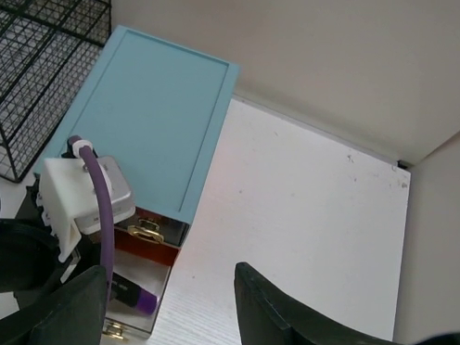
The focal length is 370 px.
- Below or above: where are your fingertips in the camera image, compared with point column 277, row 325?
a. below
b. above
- b
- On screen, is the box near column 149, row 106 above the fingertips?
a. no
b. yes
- b
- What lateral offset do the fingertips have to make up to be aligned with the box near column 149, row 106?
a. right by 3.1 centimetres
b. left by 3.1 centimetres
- b
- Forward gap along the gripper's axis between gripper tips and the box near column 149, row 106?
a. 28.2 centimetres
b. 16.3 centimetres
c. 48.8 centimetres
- a
